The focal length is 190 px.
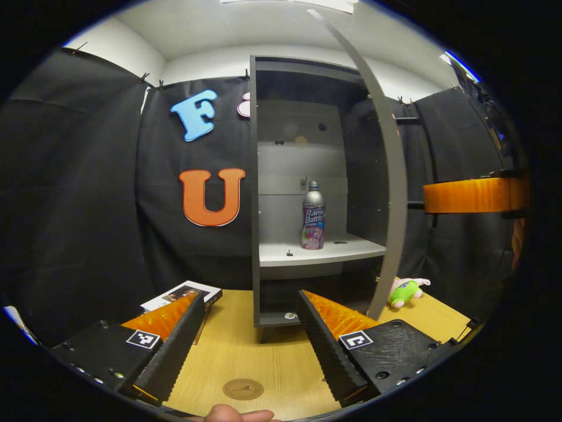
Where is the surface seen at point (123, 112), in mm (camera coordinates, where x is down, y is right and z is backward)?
(-530, -702, -512)

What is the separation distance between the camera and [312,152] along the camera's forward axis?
668 mm

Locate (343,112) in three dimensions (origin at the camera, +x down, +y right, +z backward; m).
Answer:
(-0.447, 0.267, -0.629)

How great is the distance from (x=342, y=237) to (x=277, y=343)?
0.451 metres

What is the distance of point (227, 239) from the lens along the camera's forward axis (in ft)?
2.536

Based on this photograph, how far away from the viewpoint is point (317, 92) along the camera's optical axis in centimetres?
53.7

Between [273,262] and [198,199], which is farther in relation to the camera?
[198,199]

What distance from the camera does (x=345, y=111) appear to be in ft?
2.027

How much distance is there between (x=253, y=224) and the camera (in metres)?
0.380

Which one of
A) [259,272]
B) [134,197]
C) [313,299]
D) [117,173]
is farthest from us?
[134,197]

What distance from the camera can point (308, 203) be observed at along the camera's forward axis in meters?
0.477

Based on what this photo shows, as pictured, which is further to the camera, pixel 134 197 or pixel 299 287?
pixel 134 197

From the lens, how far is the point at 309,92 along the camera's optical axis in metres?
0.537

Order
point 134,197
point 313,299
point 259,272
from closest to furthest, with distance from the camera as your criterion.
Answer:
point 313,299
point 259,272
point 134,197

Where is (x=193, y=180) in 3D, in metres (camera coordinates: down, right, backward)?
(-0.154, -0.384, -0.754)

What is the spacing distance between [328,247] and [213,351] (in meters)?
0.481

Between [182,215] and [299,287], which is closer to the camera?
[299,287]

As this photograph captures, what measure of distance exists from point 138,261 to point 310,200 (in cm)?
82.1

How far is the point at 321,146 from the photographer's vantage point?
0.672m

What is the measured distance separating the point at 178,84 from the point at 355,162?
1049 millimetres

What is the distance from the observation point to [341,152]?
68.4 centimetres

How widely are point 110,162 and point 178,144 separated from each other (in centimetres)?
34.4

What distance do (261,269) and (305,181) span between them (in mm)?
391
